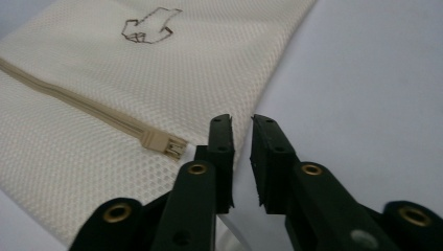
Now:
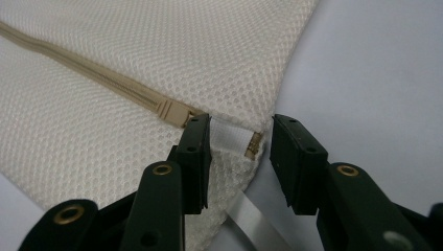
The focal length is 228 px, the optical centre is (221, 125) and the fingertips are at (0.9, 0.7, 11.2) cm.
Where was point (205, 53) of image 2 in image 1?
[189, 96]
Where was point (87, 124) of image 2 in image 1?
[86, 155]
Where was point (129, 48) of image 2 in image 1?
[126, 91]
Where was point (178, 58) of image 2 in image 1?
[166, 98]
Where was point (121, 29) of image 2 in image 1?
[122, 75]
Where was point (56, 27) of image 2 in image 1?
[66, 74]
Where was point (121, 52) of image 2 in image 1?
[120, 94]
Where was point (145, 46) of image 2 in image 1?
[140, 89]
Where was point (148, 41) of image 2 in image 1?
[143, 85]
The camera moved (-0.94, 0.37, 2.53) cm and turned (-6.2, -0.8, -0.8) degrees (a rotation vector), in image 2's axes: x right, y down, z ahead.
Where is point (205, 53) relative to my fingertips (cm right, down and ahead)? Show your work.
Same point in image 1: (189, 96)
Lens distortion: small
Without the rotation = (189, 96) rotated by (6.2, 0.8, 0.8) degrees = (192, 70)
Shift in y = 70 - 53 = 17 px
Pixels from centre = 70 - 125 = -55 px
Depth = (focal length * move down - pixels from centre * move ahead) / shift = (228 * 0.37 - (-55) * 2.53) / 17 = (84.36 - (-139.15)) / 17 = 223.51 / 17 = 13.1 cm
Right of the camera = (x - centre x) * depth / focal length = (205 - 221) * 13.1 / 228 = -0.9 cm
Down from the camera = (y - centre y) * depth / focal length = (53 - 125) * 13.1 / 228 = -4.1 cm
Offset = (right, down, depth) - fingertips = (-0.9, -4.1, 13.1) - (0.9, 0.7, 11.2) = (-1.8, -4.8, 1.9) cm
Between the fingers? no
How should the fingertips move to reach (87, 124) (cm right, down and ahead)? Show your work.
Same point in image 1: (86, 155)
Lens distortion: small
Without the rotation = (86, 155) rotated by (6.2, 0.8, 0.8) degrees = (91, 128)
Shift in x = 91 - 87 = 4 px, too small to triangulate
Depth by eye ~ 11.6 cm
Right of the camera = (x - centre x) * depth / focal length = (87 - 221) * 11.6 / 228 = -6.8 cm
Down from the camera = (y - centre y) * depth / focal length = (124 - 125) * 11.6 / 228 = -0.1 cm
Offset = (right, down, depth) - fingertips = (-6.8, -0.1, 11.6) - (0.9, 0.7, 11.2) = (-7.7, -0.8, 0.4) cm
Between the fingers? no
